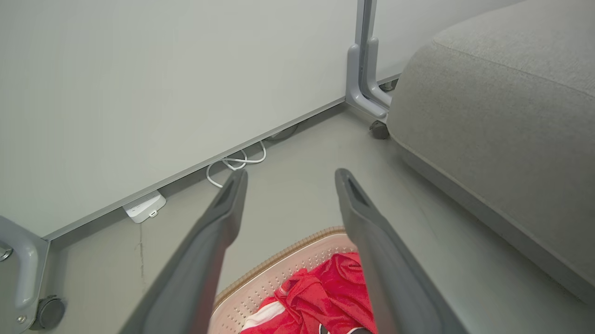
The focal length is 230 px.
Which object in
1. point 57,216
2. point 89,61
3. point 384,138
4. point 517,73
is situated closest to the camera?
point 517,73

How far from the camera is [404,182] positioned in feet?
1.98

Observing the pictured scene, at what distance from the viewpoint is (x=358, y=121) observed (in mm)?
804

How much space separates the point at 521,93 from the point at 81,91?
0.72m

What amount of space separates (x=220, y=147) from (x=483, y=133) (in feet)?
1.92

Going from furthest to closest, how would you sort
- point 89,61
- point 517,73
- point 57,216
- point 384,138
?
point 384,138 → point 57,216 → point 89,61 → point 517,73

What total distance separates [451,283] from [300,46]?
2.057ft

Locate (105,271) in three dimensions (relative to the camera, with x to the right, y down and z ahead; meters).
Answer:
(-0.461, 0.270, 0.522)

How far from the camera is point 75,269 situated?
1.743ft

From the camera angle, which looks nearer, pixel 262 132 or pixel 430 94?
pixel 430 94

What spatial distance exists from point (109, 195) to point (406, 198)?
0.74 meters

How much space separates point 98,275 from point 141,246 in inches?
4.23

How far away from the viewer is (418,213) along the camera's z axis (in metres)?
0.54

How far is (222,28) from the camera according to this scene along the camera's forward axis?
1.536 ft

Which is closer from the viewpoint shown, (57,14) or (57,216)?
(57,14)

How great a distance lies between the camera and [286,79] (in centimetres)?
61.9

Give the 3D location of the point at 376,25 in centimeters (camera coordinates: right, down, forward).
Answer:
(23.7, -40.5, 67.7)

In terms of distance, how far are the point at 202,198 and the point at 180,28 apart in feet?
1.40

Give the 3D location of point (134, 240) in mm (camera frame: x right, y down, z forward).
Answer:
(-420, 210, 572)

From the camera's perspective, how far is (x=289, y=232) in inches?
21.31

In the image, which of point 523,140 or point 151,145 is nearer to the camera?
point 523,140

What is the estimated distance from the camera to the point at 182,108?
20.40 inches

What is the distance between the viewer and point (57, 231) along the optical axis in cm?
52.1
